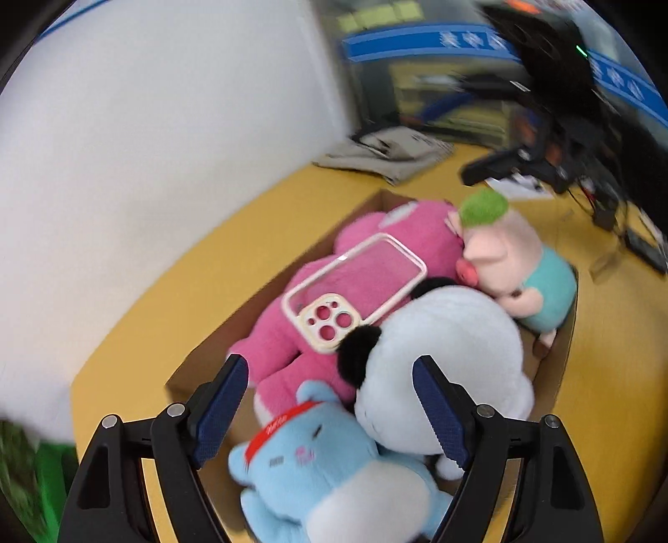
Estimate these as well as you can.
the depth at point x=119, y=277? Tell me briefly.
From where the picture was taken, point x=119, y=277 is about 53.0 centimetres away.
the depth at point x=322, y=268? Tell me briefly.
From where the picture was taken, point x=322, y=268 is about 28.9 centimetres away.
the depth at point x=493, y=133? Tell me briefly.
From where the picture was taken, point x=493, y=133 is about 62.3 centimetres away.
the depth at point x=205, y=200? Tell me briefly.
From where the picture was taken, point x=205, y=200 is about 64.0 centimetres away.
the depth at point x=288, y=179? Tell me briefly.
From where the picture was taken, point x=288, y=179 is about 80.6 centimetres away.
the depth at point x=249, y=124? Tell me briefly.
From where the picture was taken, point x=249, y=124 is about 62.1 centimetres away.
